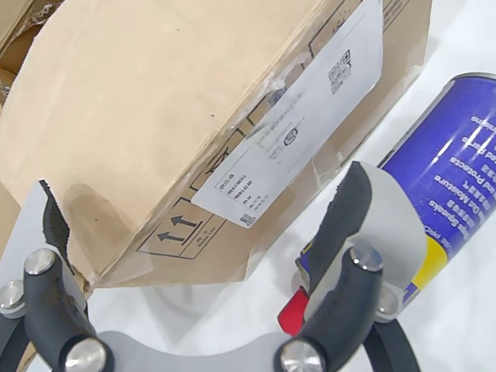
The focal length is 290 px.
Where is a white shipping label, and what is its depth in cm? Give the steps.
Pixel: (285, 141)
Edges: (218, 216), (382, 27)
Apparent size = sqrt((382 - 218)^2 + (216 - 27)^2) = 250 px
Actual size ≈ 13.9 cm
Distance from the camera = focal length * actual size / apparent size = 290 * 13.9 / 250 = 16.1 cm
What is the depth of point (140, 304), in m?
0.31
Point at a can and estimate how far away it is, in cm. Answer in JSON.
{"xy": [483, 132], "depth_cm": 15.3}
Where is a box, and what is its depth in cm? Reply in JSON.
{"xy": [159, 74], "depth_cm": 13.8}
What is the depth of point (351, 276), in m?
0.07
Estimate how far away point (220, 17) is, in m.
0.13
